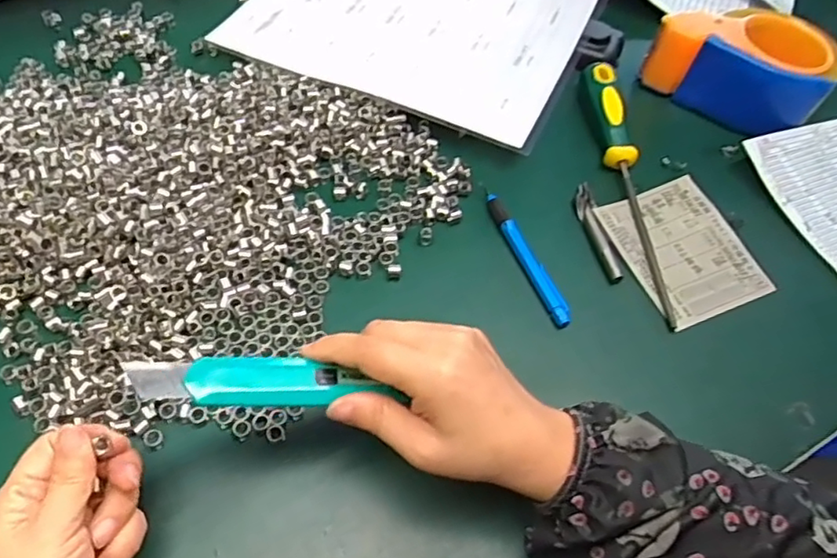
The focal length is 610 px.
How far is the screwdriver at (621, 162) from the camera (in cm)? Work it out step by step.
Edges: (592, 62), (672, 330)
Physical size across the line of sight ≈ 21.2 cm
Size in the image = √((672 - 592)² + (330 - 62)²) = 280 px
Distance = focal length · physical size / size in the image = 610 · 21.2 / 280 = 46.2 cm
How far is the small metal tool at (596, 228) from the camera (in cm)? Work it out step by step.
Edges: (576, 188), (617, 284)
Physical size across the line of sight ≈ 7.7 cm
Size in the image = √((617 - 576)² + (284 - 188)²) = 104 px
Distance = focal length · physical size / size in the image = 610 · 7.7 / 104 = 45.2 cm
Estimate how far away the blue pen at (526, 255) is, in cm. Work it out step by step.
Edges: (490, 194), (567, 327)
Physical size across the line of sight ≈ 10.9 cm
Size in the image = √((567 - 490)² + (327 - 194)²) = 154 px
Distance = focal length · physical size / size in the image = 610 · 10.9 / 154 = 43.2 cm
